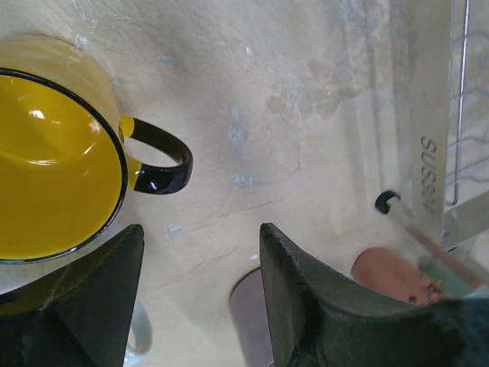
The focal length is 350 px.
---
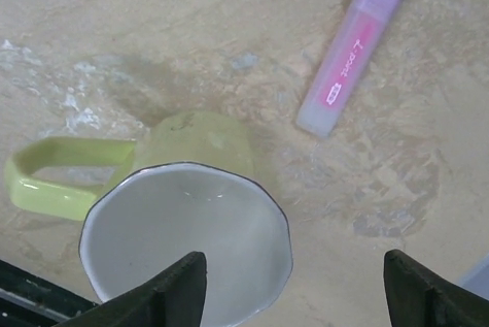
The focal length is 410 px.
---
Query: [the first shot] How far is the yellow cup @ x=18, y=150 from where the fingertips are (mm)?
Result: 131
